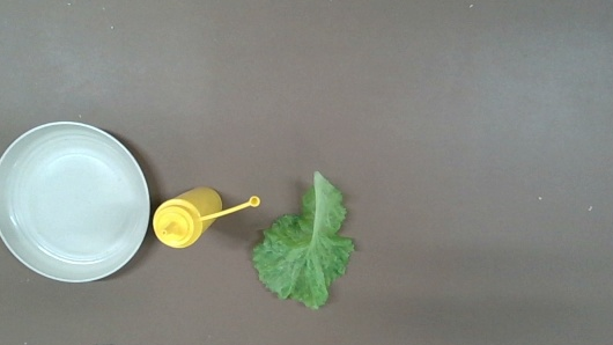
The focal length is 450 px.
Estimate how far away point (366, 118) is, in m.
0.547
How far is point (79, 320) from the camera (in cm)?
59.2
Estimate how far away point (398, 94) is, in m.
0.542
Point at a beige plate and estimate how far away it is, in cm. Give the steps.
Position in the image: (71, 203)
Edges: (12, 143), (129, 260)
Apparent size = sqrt((129 - 12)^2 + (260 - 143)^2) = 165 px
Actual size: about 20.2 cm
Distance from the camera = focal length * actual size / apparent size = 450 * 20.2 / 165 = 55.1 cm
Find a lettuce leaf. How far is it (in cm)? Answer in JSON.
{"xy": [307, 247], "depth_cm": 54.2}
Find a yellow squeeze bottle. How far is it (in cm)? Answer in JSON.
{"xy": [187, 218], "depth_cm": 41.5}
